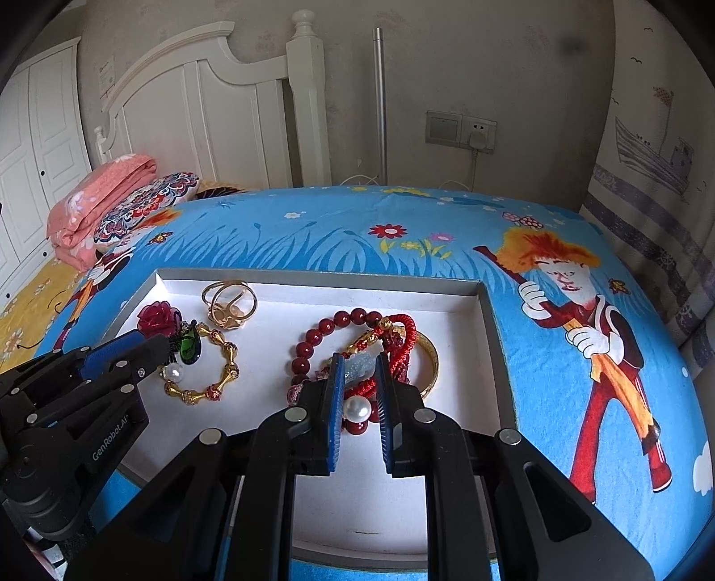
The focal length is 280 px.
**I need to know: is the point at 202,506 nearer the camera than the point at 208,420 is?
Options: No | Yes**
Yes

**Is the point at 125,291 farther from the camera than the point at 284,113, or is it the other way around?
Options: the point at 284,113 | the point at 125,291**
the point at 284,113

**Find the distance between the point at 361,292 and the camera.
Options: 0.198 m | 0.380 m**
0.198 m

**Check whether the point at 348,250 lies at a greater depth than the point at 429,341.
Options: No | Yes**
Yes

